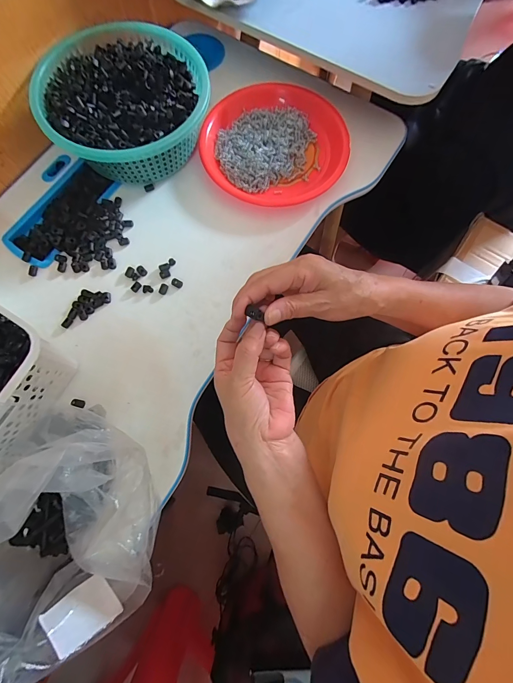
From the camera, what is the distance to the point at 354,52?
578mm

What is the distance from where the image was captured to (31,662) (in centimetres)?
27.1

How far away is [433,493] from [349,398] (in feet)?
0.513

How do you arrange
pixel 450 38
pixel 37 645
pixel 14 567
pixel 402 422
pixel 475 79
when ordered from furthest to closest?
pixel 475 79 → pixel 450 38 → pixel 14 567 → pixel 37 645 → pixel 402 422

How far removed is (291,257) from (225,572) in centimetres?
83.7

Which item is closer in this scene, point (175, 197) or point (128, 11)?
point (175, 197)

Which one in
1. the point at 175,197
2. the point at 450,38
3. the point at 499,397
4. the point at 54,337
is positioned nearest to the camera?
the point at 499,397

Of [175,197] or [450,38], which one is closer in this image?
[175,197]

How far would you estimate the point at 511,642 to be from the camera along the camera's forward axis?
0.134m

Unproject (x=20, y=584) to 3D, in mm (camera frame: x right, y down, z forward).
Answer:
(-249, 257, 341)

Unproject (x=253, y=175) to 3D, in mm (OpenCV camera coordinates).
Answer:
(-4, -256, 496)

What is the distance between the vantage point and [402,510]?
0.199 metres

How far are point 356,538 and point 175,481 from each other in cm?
24.7

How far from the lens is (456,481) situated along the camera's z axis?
180 mm

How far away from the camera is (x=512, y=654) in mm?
132

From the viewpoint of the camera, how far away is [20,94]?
479 mm

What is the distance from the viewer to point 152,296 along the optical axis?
466 millimetres

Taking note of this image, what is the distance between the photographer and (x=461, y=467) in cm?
18.1

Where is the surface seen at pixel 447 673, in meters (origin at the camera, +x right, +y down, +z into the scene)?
(0.086, 0.149, 0.145)

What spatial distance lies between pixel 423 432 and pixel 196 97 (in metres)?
0.552

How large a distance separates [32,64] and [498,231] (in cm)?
91.5

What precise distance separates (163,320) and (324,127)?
40.5cm
